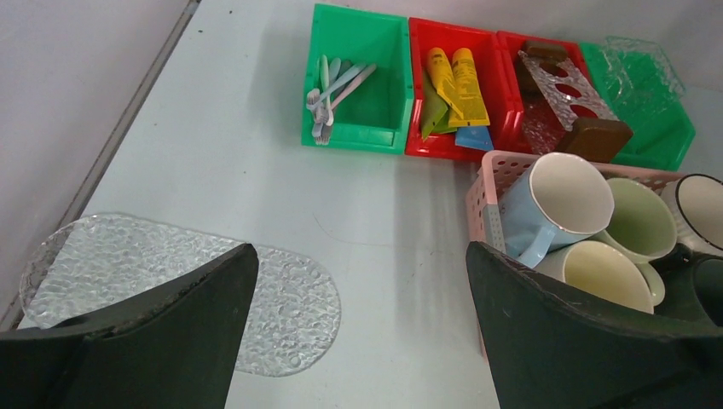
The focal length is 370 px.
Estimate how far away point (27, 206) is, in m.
0.355
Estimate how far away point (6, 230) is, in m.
0.337
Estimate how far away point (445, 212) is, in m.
0.439
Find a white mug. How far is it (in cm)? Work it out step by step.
Location: (588, 264)
Edge pixels: (554, 251), (648, 289)
Apparent size = sqrt((648 - 554)^2 + (289 - 251)^2) = 101 px
True size ≈ 8.9 cm
Depth = focal length * true size / apparent size = 370 * 8.9 / 101 = 32.6 cm
